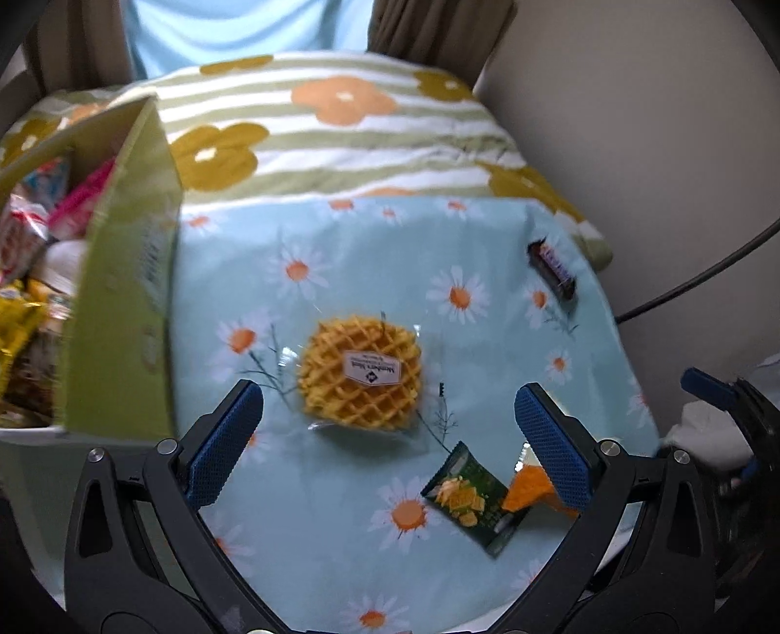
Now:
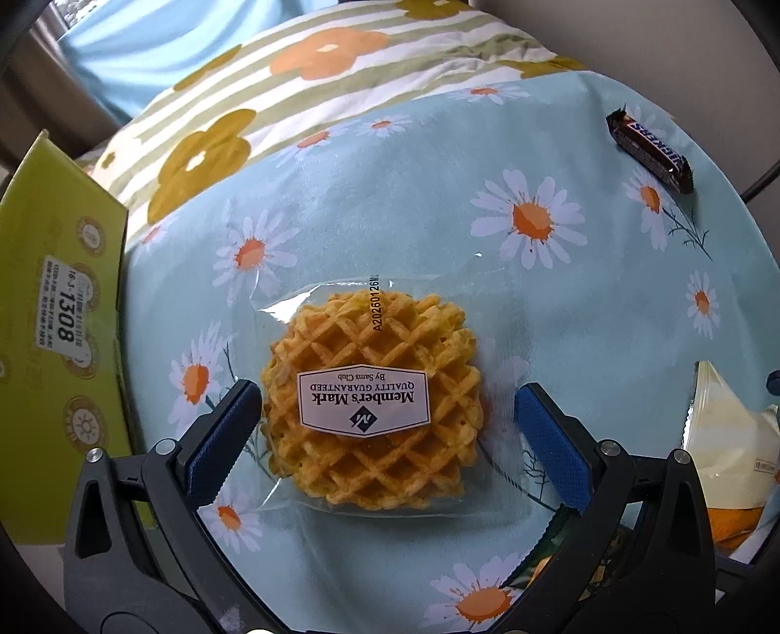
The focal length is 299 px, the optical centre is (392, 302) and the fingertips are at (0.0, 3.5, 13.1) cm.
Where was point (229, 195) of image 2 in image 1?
[278, 221]
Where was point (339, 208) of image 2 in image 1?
[356, 260]
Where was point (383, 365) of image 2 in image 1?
[382, 353]
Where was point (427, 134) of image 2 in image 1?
[415, 230]
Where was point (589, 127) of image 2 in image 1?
[514, 248]
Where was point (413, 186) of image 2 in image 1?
[400, 260]
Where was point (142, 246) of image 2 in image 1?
[191, 227]
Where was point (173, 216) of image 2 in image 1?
[220, 214]
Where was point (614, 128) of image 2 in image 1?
[531, 251]
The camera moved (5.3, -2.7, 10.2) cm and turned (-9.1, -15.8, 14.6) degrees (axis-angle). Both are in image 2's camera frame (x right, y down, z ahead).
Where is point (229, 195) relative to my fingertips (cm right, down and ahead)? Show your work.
Match in image 1: (278, 221)
Lens distortion: too large to triangulate
Depth by eye ≈ 17.5 cm
Right of the camera ≈ -11.2 cm
Down from the camera ≈ -7.4 cm
Offset = (right, down, depth) - fingertips = (-11.2, -7.4, 17.5) - (0.0, 3.5, 13.1) = (-11.2, -10.9, 4.4) cm
Between the fingers? no
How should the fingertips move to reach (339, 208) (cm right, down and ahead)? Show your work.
Match in image 1: (356, 260)
Lens distortion: small
Without the rotation = (356, 260) rotated by (9.1, 15.8, -14.6) degrees = (422, 211)
Parallax in x = 422 - 339 = 83 px
Pixels from centre = 422 - 392 = 30 px
Depth = (focal length * move right - pixels from centre * move ahead) / parallax = (299 * 5.3 - 30 * 10.2) / 83 = (1584.7 - 306) / 83 = 1278.7 / 83 = 15.4 cm
Right of the camera ≈ -2.8 cm
Down from the camera ≈ -5.1 cm
Offset = (right, down, depth) - fingertips = (-2.8, -5.1, 15.4) - (0.0, 3.5, 13.1) = (-2.8, -8.6, 2.3) cm
Between the fingers? no
